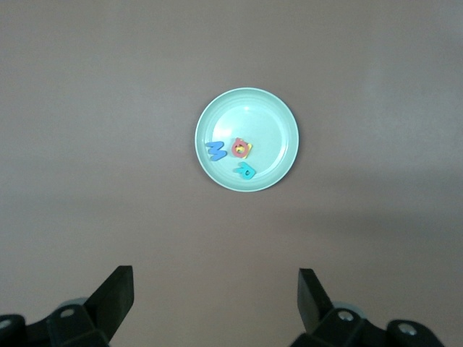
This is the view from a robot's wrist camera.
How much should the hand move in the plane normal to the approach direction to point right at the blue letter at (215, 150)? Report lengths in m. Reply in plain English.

To line the gripper up with the blue letter at (215, 150) in its own frame, it should move 0.026 metres to the left and 0.079 metres up.

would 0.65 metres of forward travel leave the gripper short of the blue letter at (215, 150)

No.

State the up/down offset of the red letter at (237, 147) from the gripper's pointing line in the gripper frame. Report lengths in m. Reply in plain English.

You need 0.084 metres up.

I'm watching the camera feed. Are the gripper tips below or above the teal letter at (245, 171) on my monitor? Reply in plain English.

In the 2D image, the gripper tips are below the teal letter at (245, 171).

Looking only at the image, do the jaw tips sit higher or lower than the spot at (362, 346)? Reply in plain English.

The jaw tips are higher in the image.

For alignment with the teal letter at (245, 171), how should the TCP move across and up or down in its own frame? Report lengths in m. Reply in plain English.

In gripper coordinates, pointing the fingers straight at the teal letter at (245, 171) calls for a shift of 0.033 metres to the right and 0.037 metres up.

